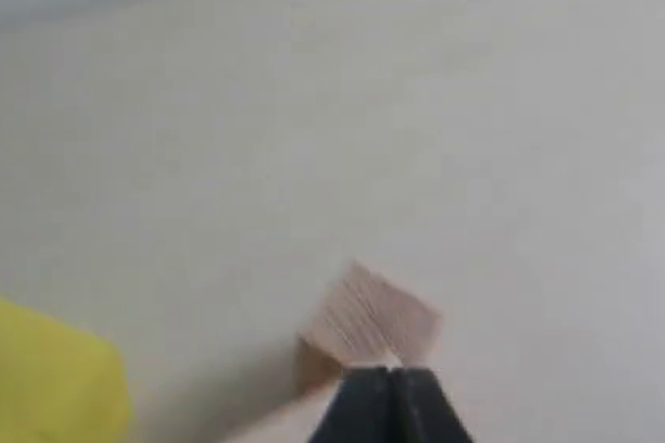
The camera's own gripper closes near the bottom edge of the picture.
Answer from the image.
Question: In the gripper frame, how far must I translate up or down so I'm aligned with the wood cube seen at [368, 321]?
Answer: 8.9 cm down.

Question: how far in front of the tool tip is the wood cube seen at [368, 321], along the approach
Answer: 20.0 cm.

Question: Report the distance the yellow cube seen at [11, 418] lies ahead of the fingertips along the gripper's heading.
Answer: 13.5 cm.

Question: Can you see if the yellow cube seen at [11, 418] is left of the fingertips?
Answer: Yes.

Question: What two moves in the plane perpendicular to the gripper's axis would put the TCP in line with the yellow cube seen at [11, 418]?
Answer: 13.6 cm left and 9.3 cm down.

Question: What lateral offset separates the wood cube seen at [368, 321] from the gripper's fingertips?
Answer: 1.0 cm left.

